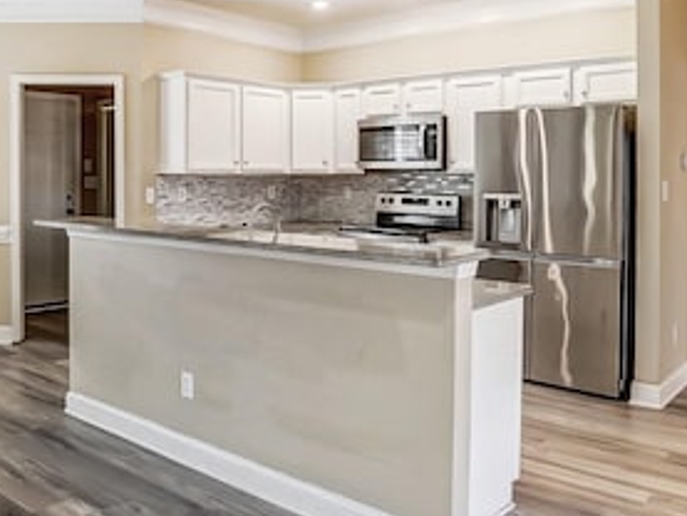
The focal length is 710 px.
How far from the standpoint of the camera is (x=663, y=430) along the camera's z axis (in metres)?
4.38

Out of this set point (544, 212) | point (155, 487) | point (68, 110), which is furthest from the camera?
point (68, 110)

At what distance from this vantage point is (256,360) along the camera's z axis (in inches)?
123

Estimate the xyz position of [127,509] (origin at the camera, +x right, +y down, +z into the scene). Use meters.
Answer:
(-0.89, 1.02, 2.89)

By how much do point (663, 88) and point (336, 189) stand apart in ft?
9.72

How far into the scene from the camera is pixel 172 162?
5.45m

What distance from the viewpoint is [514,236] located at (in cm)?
511

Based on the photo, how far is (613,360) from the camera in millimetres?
4833

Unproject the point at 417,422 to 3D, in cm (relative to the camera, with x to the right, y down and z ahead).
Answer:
(23, 57, 271)

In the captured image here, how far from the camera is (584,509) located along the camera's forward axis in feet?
10.8

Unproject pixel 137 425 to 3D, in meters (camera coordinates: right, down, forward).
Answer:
(-1.05, 0.85, 3.57)

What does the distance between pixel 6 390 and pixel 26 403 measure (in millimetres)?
301

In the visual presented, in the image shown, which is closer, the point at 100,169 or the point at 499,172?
the point at 499,172

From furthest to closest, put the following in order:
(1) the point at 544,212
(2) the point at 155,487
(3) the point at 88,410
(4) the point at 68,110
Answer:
(4) the point at 68,110, (1) the point at 544,212, (3) the point at 88,410, (2) the point at 155,487

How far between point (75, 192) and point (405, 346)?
540 cm

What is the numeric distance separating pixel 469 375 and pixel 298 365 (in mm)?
678

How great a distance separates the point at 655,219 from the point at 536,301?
2.79ft

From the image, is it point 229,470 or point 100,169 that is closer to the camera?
point 229,470

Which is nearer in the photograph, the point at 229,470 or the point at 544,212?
the point at 229,470

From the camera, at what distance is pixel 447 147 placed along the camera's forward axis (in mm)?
5850

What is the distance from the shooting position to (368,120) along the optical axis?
6189 millimetres

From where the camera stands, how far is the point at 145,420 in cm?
355

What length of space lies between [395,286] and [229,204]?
384 cm
